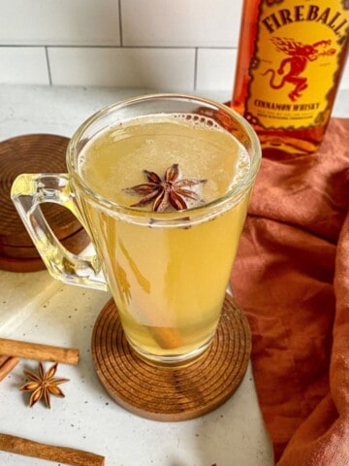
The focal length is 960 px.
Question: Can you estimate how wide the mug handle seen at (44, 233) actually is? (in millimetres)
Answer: 30mm

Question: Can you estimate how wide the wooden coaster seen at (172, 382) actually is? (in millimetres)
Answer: 81mm

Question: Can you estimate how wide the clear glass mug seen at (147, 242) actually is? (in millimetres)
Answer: 108mm

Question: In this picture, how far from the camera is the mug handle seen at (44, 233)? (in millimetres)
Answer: 526mm

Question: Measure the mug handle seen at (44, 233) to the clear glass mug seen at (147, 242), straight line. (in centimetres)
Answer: 8.2cm

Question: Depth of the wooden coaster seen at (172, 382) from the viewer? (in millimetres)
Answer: 529mm

